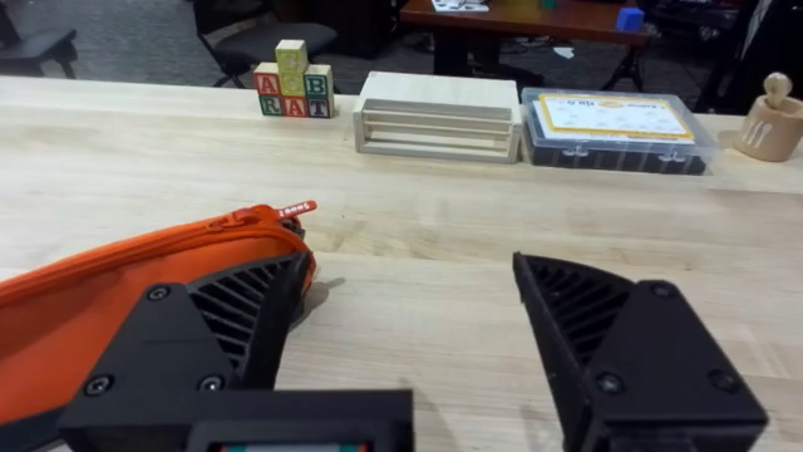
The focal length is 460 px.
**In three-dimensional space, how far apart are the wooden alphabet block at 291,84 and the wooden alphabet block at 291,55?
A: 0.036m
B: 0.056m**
A

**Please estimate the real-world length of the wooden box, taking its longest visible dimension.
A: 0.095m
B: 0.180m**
B

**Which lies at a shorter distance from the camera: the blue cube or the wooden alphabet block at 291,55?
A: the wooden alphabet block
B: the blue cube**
A

